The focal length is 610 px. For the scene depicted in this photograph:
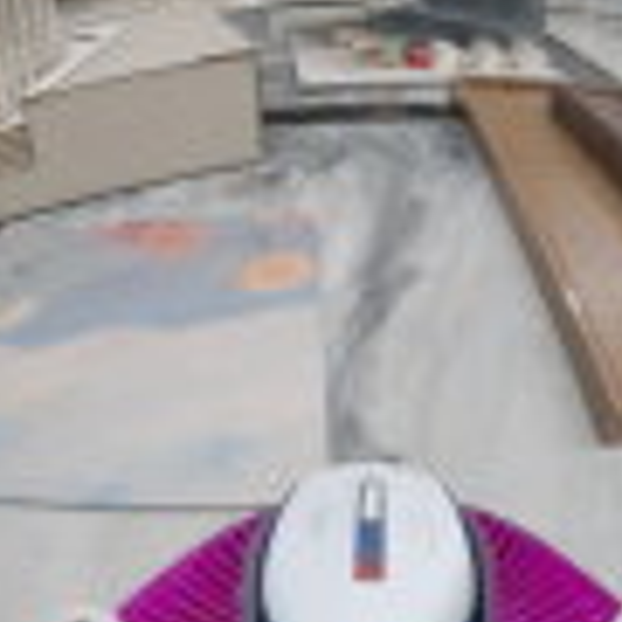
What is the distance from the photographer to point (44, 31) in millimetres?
408

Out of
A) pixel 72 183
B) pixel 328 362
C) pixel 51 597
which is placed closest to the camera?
pixel 51 597

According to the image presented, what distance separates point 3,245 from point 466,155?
0.346 metres

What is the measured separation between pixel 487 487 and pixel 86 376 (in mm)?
184

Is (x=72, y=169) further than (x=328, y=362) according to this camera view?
Yes

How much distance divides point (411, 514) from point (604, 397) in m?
0.135

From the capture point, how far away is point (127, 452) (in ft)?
0.769

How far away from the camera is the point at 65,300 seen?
317 mm

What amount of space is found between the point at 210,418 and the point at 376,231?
16.6 centimetres

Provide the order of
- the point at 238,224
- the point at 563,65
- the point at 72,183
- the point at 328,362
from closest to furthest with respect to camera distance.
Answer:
the point at 328,362, the point at 238,224, the point at 72,183, the point at 563,65

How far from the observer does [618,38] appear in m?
0.795

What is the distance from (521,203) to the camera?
1.116ft

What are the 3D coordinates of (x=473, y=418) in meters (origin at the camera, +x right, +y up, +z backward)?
(0.067, -0.045, -0.241)

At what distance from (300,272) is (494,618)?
0.805 ft

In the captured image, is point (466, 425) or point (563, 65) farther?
point (563, 65)

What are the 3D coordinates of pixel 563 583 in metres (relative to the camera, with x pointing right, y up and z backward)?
(0.051, -0.057, -0.109)

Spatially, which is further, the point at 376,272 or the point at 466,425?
the point at 376,272

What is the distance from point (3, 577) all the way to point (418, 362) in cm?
19.8

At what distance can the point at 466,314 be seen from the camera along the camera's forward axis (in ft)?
0.963

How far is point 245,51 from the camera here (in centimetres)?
38.7

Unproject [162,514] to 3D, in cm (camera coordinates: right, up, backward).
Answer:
(-5.6, -7.6, -21.2)

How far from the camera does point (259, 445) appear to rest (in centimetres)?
23.6

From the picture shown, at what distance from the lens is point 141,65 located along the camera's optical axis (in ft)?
1.263
